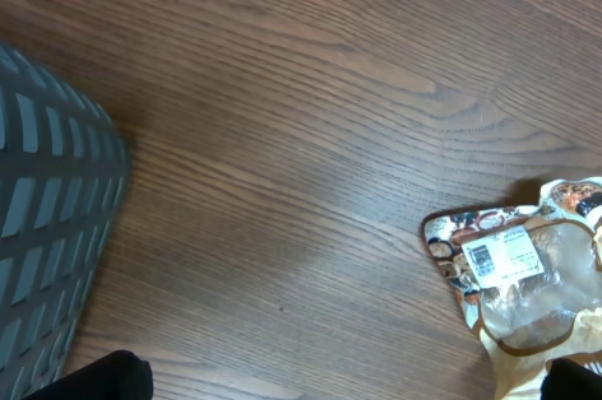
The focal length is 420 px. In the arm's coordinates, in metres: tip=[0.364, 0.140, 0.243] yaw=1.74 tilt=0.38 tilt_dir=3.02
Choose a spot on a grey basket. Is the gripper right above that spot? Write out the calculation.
Grey basket: at (31, 158)
Going straight down, the gripper lands at: (309, 242)
Offset right in the image ≈ -0.114 m
Offset up in the image ≈ 0.055 m
Image right, in the arm's axes = (cos(yaw), sin(yaw)) = (cos(1.74), sin(1.74)) = (-0.168, 0.986)
Image up, in the arm's axes = (-sin(yaw), cos(yaw)) = (-0.986, -0.168)
Move = offset right × image right + offset up × image up = -0.114 × (-0.168, 0.986) + 0.055 × (-0.986, -0.168) = (-0.035, -0.122) m
New position = tip + move = (0.364, 0.140) + (-0.035, -0.122) = (0.329, 0.018) m
Length of the move = √((-0.035)² + (-0.122)²) = 0.127 m
Lined up (within 0.02 m)? 0.127 ≥ 0.02, so no
